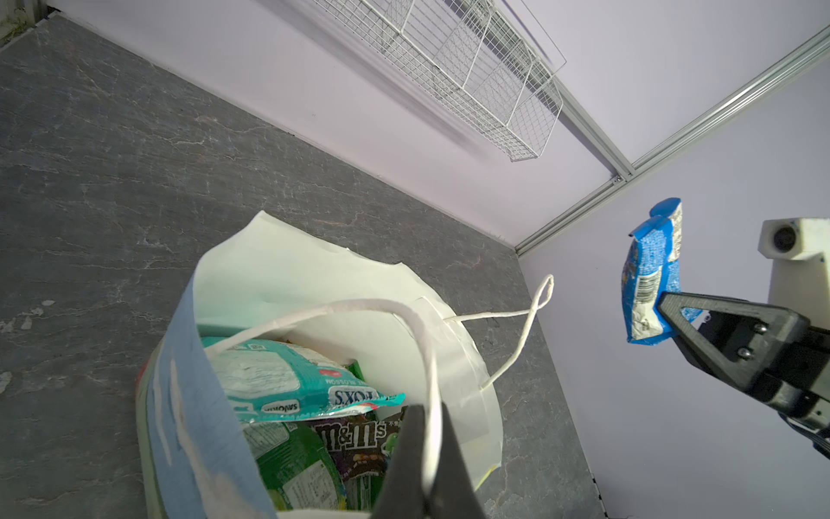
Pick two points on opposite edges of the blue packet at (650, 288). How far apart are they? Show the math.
Real size ≈ 10.7 cm
Edges: (649, 344), (652, 207)
Size in pixels = √((652 - 649)² + (344 - 207)²) = 137 px
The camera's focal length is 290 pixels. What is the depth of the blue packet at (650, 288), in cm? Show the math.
Depth = focal length · real size / size in pixels = 290 · 10.7 / 137 = 22.6 cm
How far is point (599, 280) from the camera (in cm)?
82.2
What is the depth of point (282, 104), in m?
0.594
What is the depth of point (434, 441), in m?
0.072
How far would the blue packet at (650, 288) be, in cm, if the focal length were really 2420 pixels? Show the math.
Depth = focal length · real size / size in pixels = 2420 · 10.7 / 137 = 189.0 cm
